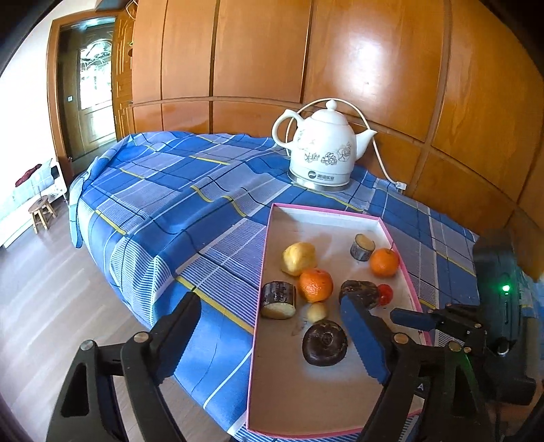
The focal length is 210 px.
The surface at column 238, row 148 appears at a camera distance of 61.8cm.
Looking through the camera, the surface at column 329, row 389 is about 15.0cm away.
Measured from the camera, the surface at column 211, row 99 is 66.5cm away.
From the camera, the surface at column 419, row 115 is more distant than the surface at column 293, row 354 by 19.3cm.
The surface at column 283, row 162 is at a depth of 52.0cm.
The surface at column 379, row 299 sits 20.4cm from the camera.
